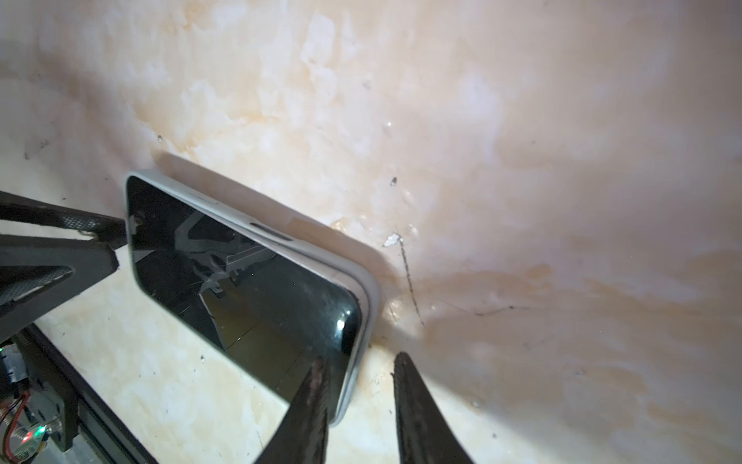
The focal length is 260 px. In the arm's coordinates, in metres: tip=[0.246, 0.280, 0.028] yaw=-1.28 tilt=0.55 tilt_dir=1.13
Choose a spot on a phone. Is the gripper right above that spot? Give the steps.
Phone: at (282, 303)
Where the gripper would land: (368, 351)
Gap right in the image: about -0.037 m
Gap up in the image: about 0.015 m
Image right, in the arm's axes = (cos(yaw), sin(yaw)) = (cos(-1.28), sin(-1.28)) = (0.287, -0.958)
Image up, in the arm's axes = (-sin(yaw), cos(yaw)) = (0.958, 0.287)
Move = gap right * image right + gap up * image up = -0.037 * (0.287, -0.958) + 0.015 * (0.958, 0.287) = (0.004, 0.040) m
Target = tip + move = (0.246, 0.280) + (0.004, 0.040) = (0.250, 0.320) m
Distance to move = sqrt(0.004^2 + 0.040^2) = 0.040 m
Lined up (within 0.02 m)? 0.040 >= 0.02, so no
